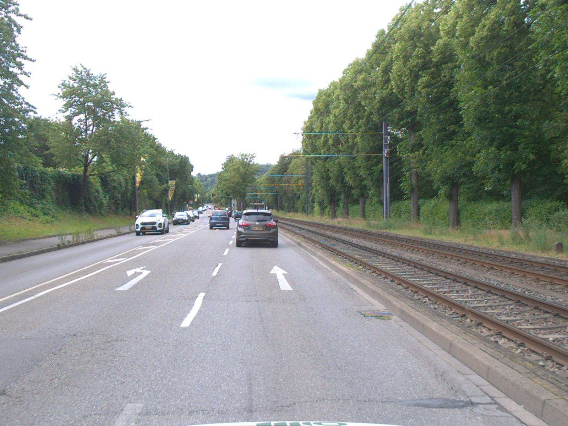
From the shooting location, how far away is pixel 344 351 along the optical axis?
640 cm

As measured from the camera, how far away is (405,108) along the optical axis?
41.5 m

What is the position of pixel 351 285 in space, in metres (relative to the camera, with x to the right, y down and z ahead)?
(1.40, 1.44, 12.00)

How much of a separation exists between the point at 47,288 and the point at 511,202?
25.2 metres

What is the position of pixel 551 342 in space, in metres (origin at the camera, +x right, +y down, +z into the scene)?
(3.08, 1.43, 6.69)

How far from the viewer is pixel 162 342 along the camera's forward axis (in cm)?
666

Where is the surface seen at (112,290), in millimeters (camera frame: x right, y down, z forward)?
(-3283, 1418, 10914)

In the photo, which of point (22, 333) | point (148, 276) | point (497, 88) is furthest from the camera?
point (497, 88)

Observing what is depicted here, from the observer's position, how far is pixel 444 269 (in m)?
14.8

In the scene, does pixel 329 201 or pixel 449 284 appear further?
pixel 329 201

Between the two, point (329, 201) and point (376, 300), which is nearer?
point (376, 300)

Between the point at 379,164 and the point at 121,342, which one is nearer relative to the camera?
the point at 121,342

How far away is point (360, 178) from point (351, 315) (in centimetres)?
5007

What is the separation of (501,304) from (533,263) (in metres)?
7.75

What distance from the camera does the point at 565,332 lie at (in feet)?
26.8

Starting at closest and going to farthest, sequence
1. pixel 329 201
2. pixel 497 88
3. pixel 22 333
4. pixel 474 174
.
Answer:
pixel 22 333 → pixel 497 88 → pixel 474 174 → pixel 329 201

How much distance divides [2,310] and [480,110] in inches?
922

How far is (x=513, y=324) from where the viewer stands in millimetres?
7772

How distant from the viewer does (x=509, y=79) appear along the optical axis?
1057 inches

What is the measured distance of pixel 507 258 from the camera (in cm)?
1921

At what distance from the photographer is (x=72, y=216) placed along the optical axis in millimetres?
45393

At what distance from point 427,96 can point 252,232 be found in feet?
53.3

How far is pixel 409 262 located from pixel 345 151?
136ft
